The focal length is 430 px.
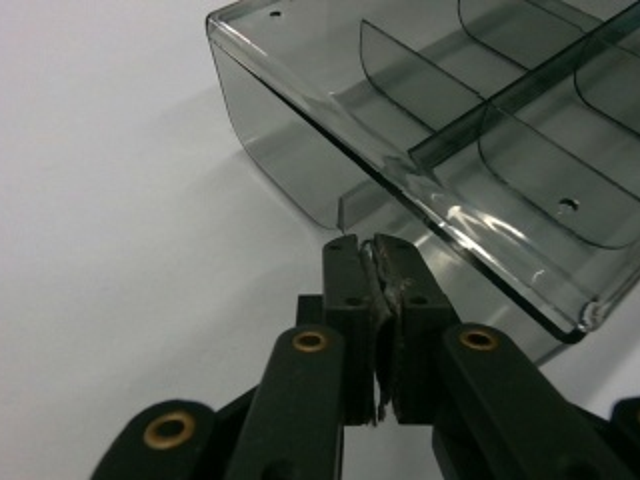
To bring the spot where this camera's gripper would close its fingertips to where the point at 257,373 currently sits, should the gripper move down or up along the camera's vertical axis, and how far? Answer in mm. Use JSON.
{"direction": "down", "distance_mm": 30}

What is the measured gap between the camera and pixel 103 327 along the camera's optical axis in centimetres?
12.9

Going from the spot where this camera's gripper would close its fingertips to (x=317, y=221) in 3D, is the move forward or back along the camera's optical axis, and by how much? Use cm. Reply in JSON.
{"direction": "forward", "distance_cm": 3.3}

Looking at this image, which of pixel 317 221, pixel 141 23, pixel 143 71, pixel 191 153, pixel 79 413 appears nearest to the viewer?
pixel 79 413

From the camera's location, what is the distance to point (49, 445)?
112mm

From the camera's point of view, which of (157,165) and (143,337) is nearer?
(143,337)

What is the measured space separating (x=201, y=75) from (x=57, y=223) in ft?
0.293

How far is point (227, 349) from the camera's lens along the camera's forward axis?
0.407 feet

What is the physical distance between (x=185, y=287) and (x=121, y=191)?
5.0 centimetres

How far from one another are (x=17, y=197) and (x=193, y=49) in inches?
4.03

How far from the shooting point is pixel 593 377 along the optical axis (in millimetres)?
116

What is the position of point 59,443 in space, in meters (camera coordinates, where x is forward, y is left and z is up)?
(0.112, 0.067, -0.052)

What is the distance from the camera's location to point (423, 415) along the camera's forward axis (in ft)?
0.241

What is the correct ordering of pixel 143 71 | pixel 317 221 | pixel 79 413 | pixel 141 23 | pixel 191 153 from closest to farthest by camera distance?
pixel 79 413 → pixel 317 221 → pixel 191 153 → pixel 143 71 → pixel 141 23

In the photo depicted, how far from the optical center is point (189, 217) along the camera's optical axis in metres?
0.150

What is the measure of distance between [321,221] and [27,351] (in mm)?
95

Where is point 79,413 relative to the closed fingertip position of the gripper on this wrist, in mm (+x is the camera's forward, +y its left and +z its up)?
(4, 78, -40)

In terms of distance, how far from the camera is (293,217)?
0.146 meters

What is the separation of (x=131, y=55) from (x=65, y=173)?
0.075m

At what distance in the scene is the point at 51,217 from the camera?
0.501 feet

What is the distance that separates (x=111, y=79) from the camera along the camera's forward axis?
0.641 feet

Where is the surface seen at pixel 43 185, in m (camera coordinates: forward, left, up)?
(0.161, 0.102, 0.020)

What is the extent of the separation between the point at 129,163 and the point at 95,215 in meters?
0.025

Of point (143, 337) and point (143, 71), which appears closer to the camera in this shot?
point (143, 337)

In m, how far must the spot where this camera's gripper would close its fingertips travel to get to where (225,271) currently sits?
0.051

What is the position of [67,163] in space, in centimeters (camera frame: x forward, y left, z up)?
(16.7, 9.7, 3.0)

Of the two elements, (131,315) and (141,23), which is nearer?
(131,315)
